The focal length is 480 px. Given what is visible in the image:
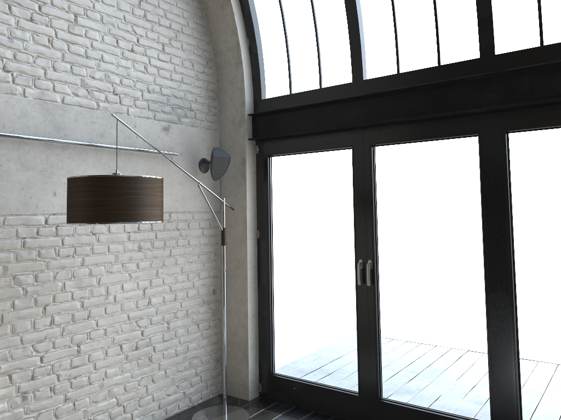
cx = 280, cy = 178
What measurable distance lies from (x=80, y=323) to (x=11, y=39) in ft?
6.62

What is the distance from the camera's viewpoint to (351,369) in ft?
17.1

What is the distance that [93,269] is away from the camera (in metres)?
3.59

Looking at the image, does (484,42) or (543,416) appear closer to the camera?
(484,42)

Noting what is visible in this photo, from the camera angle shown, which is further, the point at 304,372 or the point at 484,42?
the point at 304,372

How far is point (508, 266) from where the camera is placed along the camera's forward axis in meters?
3.29

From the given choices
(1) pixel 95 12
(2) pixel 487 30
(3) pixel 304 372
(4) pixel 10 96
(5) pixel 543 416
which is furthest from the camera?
(3) pixel 304 372

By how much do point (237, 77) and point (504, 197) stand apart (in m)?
2.59

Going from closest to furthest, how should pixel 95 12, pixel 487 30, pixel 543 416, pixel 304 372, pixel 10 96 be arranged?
pixel 10 96
pixel 487 30
pixel 95 12
pixel 543 416
pixel 304 372

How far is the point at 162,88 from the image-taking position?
4212 millimetres

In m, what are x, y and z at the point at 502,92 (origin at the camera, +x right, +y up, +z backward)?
(1.52, 0.59, -3.32)

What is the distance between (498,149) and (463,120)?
328 millimetres

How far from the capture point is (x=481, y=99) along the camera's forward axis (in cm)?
340

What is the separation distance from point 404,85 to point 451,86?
0.37 meters

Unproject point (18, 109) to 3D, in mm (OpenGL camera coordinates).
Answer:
(-1738, 461, -3213)

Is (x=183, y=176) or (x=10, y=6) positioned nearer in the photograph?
(x=10, y=6)

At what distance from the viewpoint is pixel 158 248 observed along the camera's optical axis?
4086 mm

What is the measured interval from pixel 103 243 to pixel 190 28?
2.14 m

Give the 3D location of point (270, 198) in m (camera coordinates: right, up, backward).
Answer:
(-0.10, -0.19, -4.55)

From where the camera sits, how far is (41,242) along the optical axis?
130 inches

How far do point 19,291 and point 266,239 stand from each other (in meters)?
2.08

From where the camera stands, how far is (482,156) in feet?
11.2

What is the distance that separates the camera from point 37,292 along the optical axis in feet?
10.7
